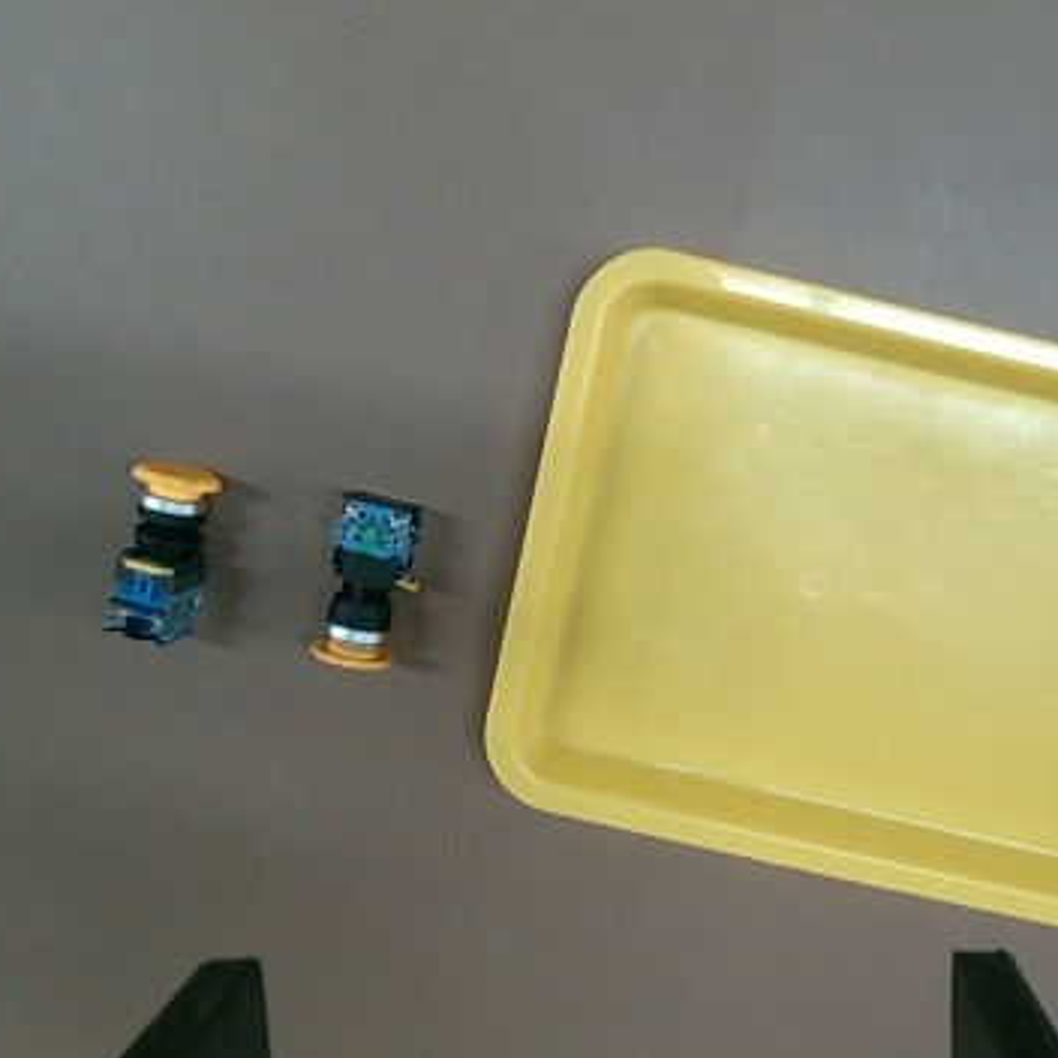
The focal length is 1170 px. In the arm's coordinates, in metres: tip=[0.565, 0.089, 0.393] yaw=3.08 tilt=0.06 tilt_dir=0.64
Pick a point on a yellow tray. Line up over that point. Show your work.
Yellow tray: pixel (891, 575)
Where the gripper would land: (691, 546)
Error right in the picture ≈ 0.095 m
Error up in the picture ≈ -0.014 m
Picture right, in the arm's axes = (cos(yaw), sin(yaw)) = (cos(3.08), sin(3.08)) = (-0.998, 0.062)
Picture up, in the arm's axes = (-sin(yaw), cos(yaw)) = (-0.062, -0.998)
Move = error right × picture right + error up × picture up = 0.095 × (-0.998, 0.062) + (-0.014) × (-0.062, -0.998) = (-0.094, 0.020) m
New position = tip + move = (0.565, 0.089) + (-0.094, 0.020) = (0.471, 0.109) m
Length of the move = √((-0.094)² + 0.020²) = 0.096 m
Lined up before moving (within 0.02 m)? 0.096 ≥ 0.02, so no
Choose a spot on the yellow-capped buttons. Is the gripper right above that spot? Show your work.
Yellow-capped buttons: pixel (172, 557)
Where the gripper would land: (691, 546)
Error right in the picture ≈ -0.239 m
Error up in the picture ≈ 0.001 m
Picture right, in the arm's axes = (cos(yaw), sin(yaw)) = (cos(3.08), sin(3.08)) = (-0.998, 0.062)
Picture up, in the arm's axes = (-sin(yaw), cos(yaw)) = (-0.062, -0.998)
Move = error right × picture right + error up × picture up = -0.239 × (-0.998, 0.062) + 0.001 × (-0.062, -0.998) = (0.238, -0.016) m
New position = tip + move = (0.565, 0.089) + (0.238, -0.016) = (0.803, 0.073) m
Length of the move = √(0.238² + (-0.016)²) = 0.239 m
Lined up (within 0.02 m)? 0.239 ≥ 0.02, so no
